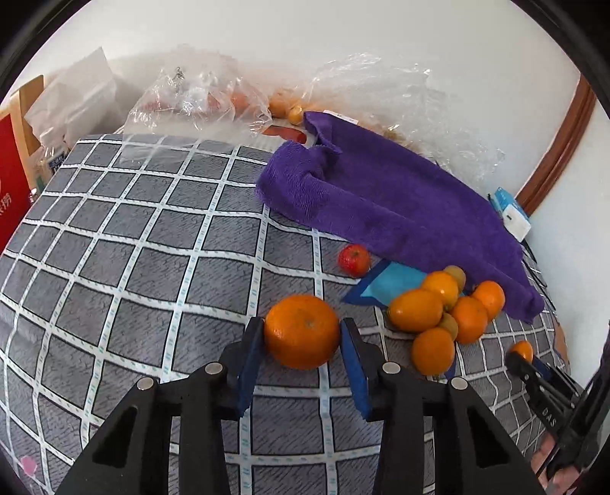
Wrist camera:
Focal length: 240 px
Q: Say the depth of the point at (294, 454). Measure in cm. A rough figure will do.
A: About 9 cm
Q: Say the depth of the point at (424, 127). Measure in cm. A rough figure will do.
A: About 34 cm
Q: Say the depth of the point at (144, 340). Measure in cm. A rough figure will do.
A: About 10 cm
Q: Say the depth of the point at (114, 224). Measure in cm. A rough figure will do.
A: About 13 cm
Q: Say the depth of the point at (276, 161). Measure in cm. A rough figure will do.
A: About 17 cm
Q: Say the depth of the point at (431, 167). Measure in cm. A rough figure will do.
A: About 30 cm
